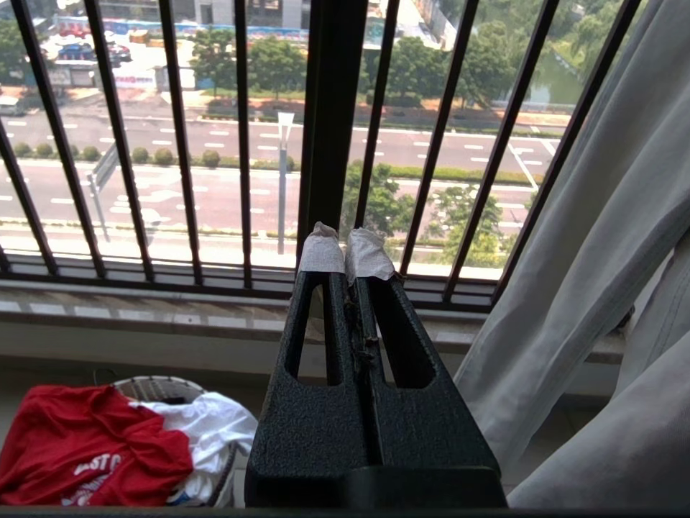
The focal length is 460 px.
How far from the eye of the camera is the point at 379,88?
2.908 feet

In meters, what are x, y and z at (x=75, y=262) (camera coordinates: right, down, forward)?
(-0.725, 0.010, 1.194)

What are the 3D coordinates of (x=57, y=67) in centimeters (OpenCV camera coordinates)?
(-55.2, -36.7, 84.8)

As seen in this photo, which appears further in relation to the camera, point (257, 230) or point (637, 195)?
point (257, 230)

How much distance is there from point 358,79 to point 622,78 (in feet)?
1.616

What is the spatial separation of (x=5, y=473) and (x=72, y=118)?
690 mm

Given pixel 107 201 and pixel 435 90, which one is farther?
pixel 107 201

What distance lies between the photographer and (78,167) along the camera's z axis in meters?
1.002

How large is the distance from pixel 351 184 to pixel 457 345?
0.500m

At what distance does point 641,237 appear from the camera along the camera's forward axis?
1.534ft

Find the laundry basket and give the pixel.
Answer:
[157,387]

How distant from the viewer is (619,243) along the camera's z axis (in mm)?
499

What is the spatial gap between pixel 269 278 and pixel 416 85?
2.009 ft

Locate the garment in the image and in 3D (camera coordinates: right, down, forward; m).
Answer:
(85, 446), at (-0.482, 0.348, 0.824)

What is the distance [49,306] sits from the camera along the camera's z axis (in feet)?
3.796

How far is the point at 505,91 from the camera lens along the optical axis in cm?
91.8

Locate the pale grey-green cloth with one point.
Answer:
(677, 298)

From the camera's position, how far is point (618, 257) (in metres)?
0.500

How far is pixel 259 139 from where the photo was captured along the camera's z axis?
3.227 feet

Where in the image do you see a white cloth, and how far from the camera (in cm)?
[203,424], 87.9 cm

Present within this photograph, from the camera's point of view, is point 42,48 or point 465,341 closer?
point 42,48
